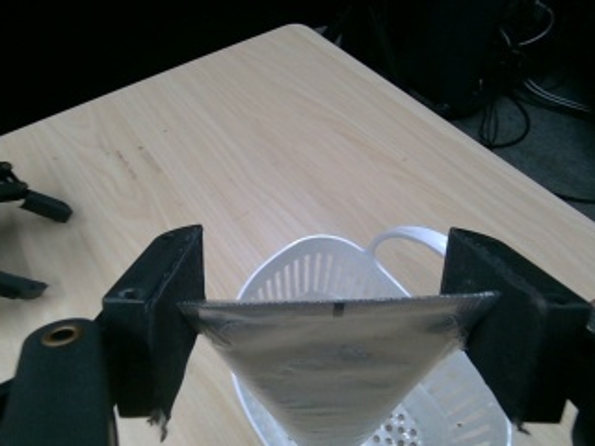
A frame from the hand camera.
Please tell me the depth of the point at <203, 422> as seen from the camera. (Unit: centimeters) Round it. Use a full sentence.
The camera sees the point at <203, 422> at a depth of 29 cm.

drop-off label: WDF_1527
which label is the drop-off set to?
The drop-off label is WDF_1527.

Assess if the point at <343, 249> is at a larger distance from the camera than the point at <372, 313>. True or false?
true

am i right that the silvery pouch seen at <337, 363> is further from camera than the point at <421, 144>
True or false?
false

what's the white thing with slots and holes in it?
It's a basket with a handle.

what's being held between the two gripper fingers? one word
Pouch

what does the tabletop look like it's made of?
It looks like pale wood or a wood-effect laminate.

